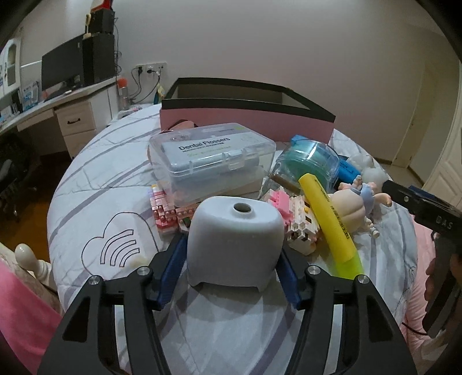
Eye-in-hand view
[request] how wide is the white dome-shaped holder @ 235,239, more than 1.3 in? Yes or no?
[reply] yes
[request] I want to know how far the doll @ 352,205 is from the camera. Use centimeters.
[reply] Looking through the camera, the doll @ 352,205 is about 11.9 cm away.
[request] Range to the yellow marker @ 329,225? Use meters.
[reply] Looking through the camera, the yellow marker @ 329,225 is about 0.109 m away.
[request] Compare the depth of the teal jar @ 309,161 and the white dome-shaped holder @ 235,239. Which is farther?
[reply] Of the teal jar @ 309,161 and the white dome-shaped holder @ 235,239, the more remote from the camera is the teal jar.
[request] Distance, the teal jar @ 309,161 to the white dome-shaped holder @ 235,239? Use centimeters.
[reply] The real-world distance between the teal jar @ 309,161 and the white dome-shaped holder @ 235,239 is approximately 12.0 cm.
